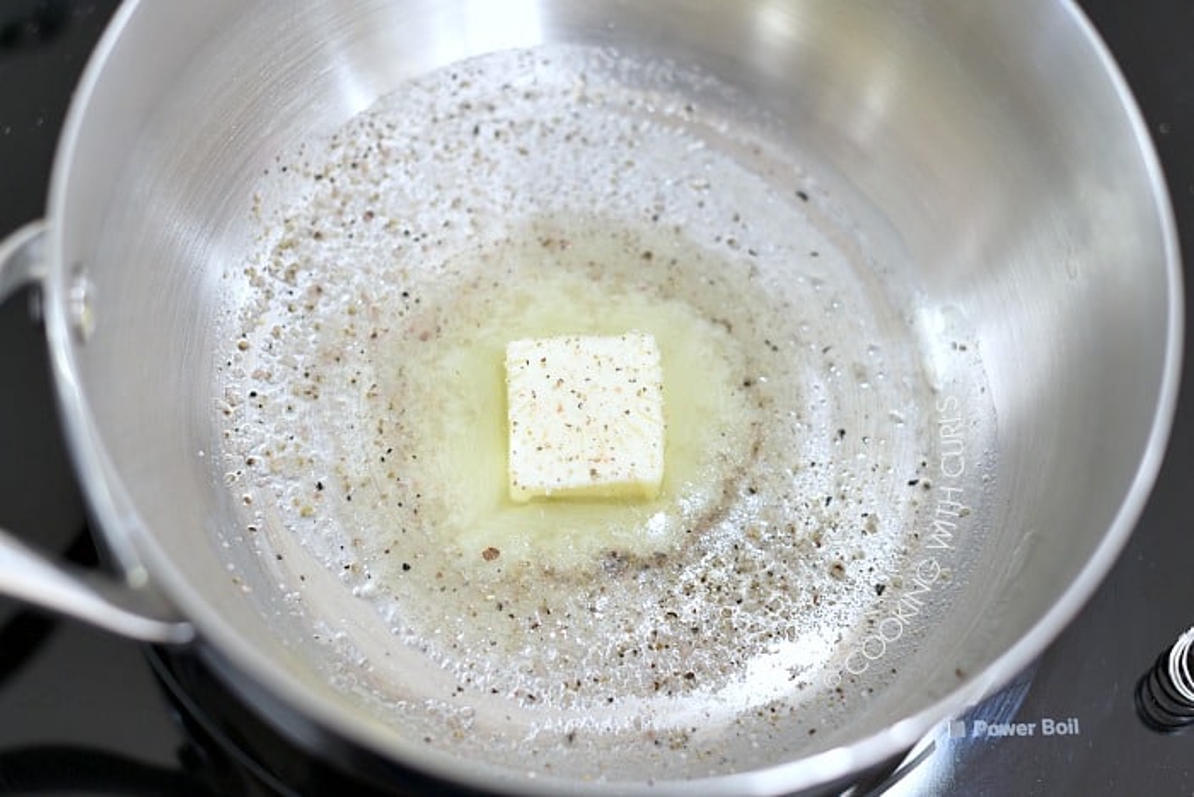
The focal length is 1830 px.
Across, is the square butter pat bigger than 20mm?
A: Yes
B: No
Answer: A
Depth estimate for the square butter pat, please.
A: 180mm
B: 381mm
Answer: B
